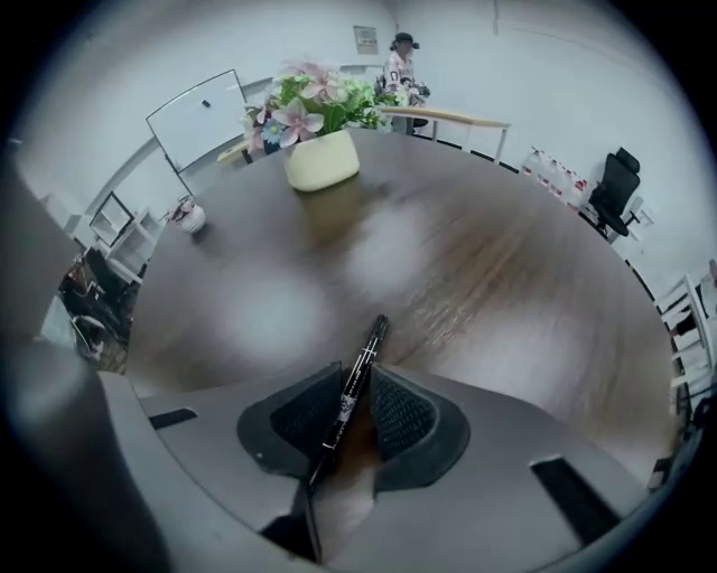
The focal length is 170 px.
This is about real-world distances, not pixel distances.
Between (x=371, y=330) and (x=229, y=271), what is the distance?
19.2cm

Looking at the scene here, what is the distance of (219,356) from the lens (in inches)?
5.10

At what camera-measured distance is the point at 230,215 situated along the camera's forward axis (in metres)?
0.269

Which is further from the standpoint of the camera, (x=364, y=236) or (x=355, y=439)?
(x=364, y=236)

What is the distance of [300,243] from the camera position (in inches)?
7.62

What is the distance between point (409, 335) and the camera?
0.405 ft

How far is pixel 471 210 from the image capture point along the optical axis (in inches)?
7.54

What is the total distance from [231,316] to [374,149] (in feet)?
1.468

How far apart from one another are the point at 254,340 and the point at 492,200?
13.82 inches

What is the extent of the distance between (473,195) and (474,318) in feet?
0.664

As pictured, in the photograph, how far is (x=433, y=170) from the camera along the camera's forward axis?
0.857 ft

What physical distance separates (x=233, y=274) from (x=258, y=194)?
0.213m

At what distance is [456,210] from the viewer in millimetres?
194

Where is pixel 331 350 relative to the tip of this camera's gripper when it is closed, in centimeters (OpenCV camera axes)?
(-1.4, -0.1, 1.8)

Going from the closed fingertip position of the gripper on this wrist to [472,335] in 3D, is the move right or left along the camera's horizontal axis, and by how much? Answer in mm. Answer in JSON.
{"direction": "right", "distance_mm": 97}

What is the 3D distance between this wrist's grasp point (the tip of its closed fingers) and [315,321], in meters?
0.048

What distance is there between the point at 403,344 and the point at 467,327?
5.4 centimetres

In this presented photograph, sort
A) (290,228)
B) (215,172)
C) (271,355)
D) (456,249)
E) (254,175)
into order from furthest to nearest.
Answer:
(215,172)
(254,175)
(290,228)
(456,249)
(271,355)

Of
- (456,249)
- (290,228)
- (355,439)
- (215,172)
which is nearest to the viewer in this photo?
(355,439)

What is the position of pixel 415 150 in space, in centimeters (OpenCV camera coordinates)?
(13.5, -31.2, 32.6)

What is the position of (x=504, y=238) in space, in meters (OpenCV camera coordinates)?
(0.175, -0.053, 0.161)

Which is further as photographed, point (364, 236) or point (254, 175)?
point (254, 175)

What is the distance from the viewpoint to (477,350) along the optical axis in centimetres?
10.8

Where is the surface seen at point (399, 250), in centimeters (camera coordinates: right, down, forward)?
(4.3, -3.4, 16.9)

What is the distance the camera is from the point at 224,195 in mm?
343

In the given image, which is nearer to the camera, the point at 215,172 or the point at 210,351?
the point at 210,351

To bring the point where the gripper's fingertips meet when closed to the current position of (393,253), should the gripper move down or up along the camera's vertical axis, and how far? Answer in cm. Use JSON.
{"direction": "up", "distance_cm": 8.3}
